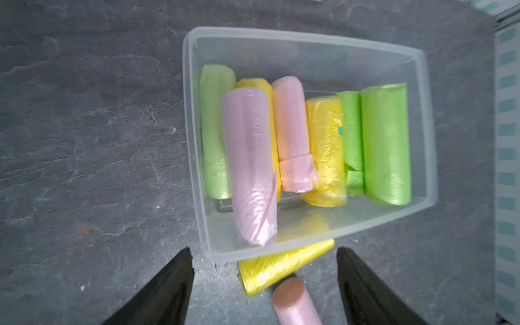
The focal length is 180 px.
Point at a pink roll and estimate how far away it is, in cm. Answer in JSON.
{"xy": [246, 129], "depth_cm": 16.8}
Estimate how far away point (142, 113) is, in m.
0.222
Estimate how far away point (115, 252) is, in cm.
21.1
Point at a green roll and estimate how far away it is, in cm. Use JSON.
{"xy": [383, 99], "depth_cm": 22.8}
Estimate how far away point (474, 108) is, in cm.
42.1
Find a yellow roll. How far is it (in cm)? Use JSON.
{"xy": [327, 194], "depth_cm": 23.5}
